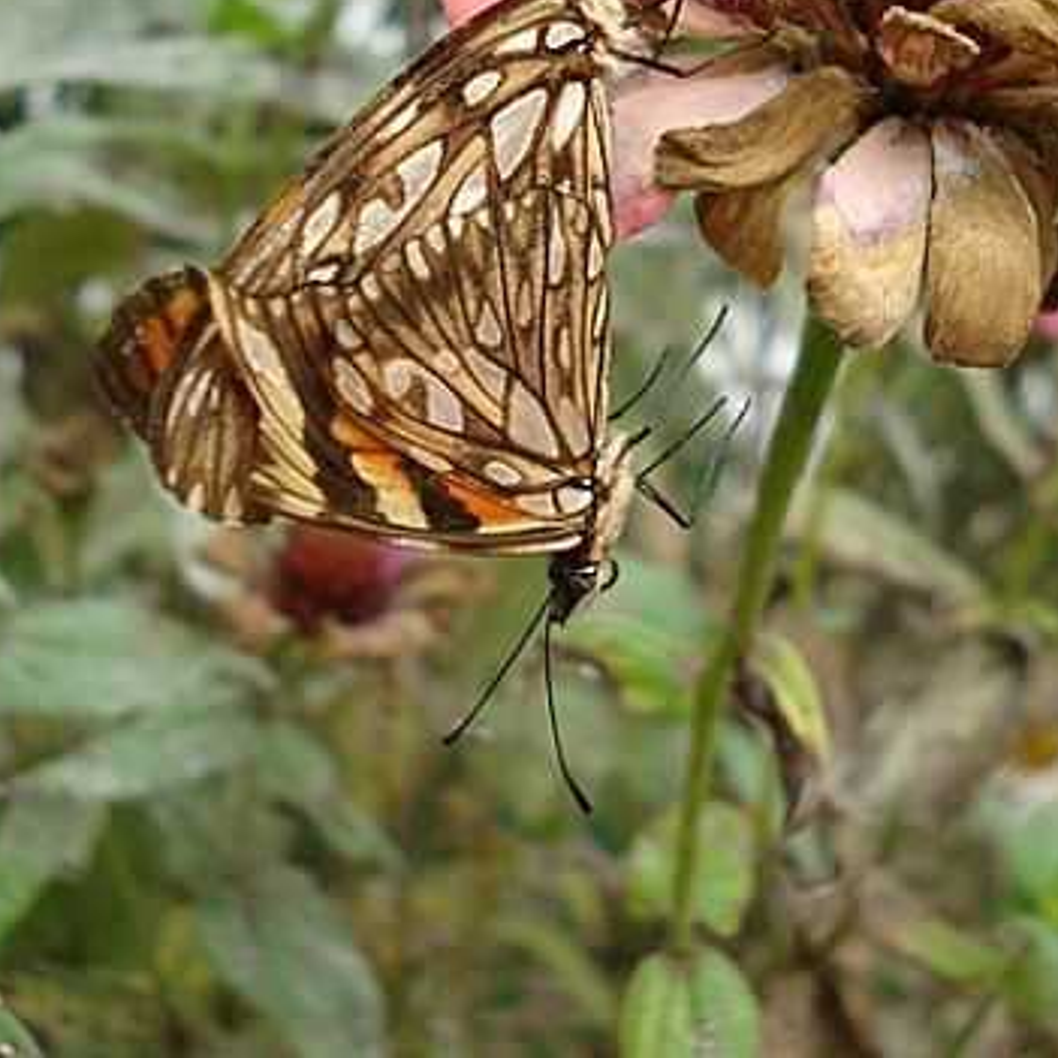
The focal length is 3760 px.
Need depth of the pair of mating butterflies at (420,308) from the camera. 25.0 cm
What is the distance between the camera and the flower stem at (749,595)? 28.6 cm
